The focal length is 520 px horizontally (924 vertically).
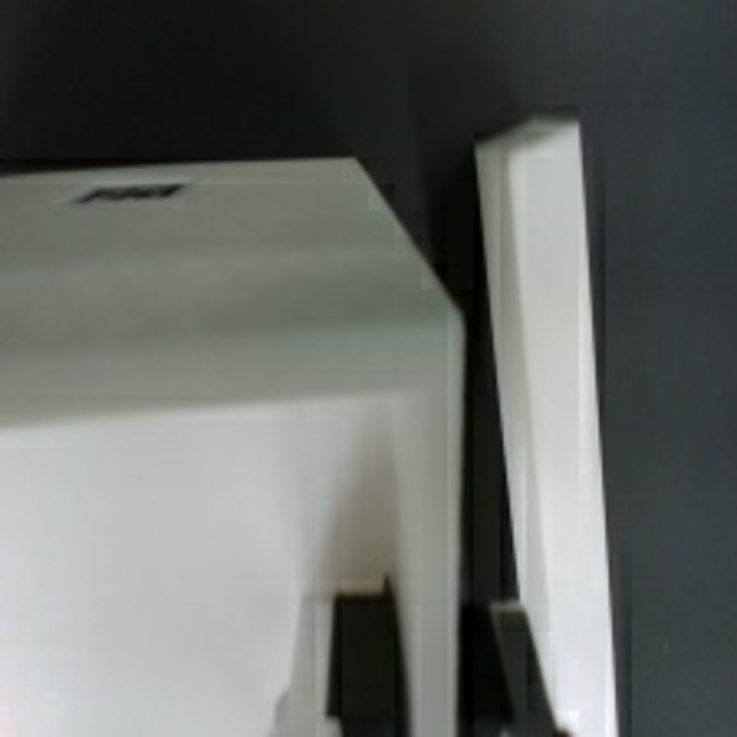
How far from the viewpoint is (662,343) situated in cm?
19.1

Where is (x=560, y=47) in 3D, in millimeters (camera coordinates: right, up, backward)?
(61, 58, -170)

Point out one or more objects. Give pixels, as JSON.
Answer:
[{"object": "casing wall", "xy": [435, 495]}]

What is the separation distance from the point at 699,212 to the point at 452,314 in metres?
0.091

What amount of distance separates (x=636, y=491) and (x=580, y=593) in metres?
0.047

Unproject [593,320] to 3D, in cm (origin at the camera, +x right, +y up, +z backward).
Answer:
(7.9, 0.8, -18.6)

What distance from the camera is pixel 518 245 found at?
5.87 inches

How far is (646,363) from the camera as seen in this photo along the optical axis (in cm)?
19.2

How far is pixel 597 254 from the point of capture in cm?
18.3

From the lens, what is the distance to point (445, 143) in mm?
170

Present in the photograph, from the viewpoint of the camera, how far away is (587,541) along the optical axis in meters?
0.166

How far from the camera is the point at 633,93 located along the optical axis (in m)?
0.175

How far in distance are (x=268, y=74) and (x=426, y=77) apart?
0.050 metres

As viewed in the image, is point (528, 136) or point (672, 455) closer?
point (528, 136)

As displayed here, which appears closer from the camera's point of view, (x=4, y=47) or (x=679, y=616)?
(x=4, y=47)

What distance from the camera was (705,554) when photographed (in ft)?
0.681

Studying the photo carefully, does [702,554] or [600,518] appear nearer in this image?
[600,518]

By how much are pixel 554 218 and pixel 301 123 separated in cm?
7.8
